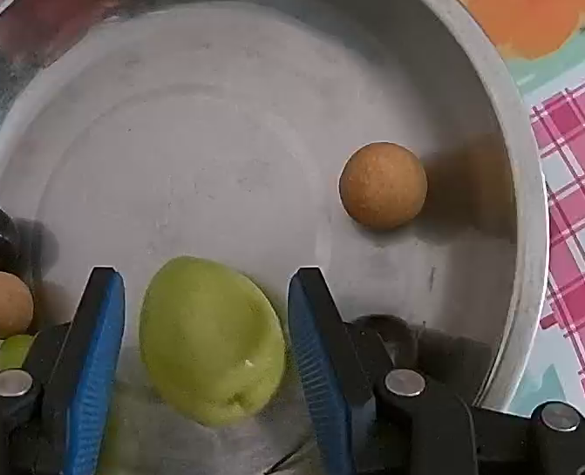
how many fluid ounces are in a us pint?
there are 16 us fluid ounces in a us pint.
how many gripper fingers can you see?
two
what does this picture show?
a gripper reaching into a metal bowl with a green fruit between its fingers and a round brown item off to the side.
which one closer to camera, pixel (242, 473) or the green mango at (210, 349)?
the green mango at (210, 349)
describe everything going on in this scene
a wide metal bowl or pan holds a yellowish-green fruit, a round brown ball-like item and a few other things partly hidden along the edges. two dark gripper fingers with blue inner sides reach in from the bottom, on either side of the green fruit. the bowl sits on a colourful cloth with a pink checked pattern.
